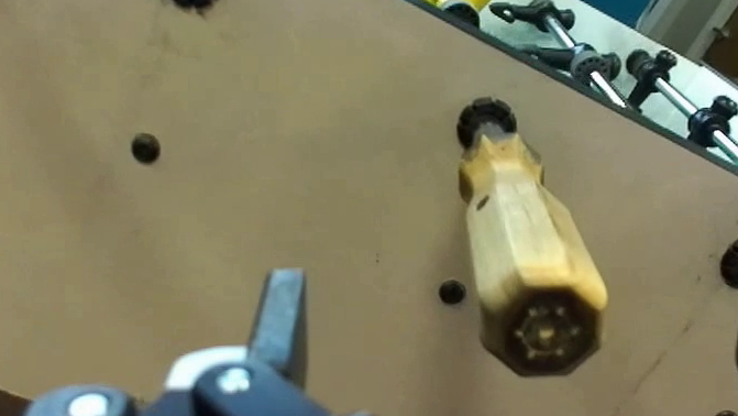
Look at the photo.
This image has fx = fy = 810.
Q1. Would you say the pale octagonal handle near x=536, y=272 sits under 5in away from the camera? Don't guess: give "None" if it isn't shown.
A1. No

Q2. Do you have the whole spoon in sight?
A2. No

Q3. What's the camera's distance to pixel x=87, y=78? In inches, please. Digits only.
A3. 14.5

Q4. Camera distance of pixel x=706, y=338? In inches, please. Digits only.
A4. 16.3

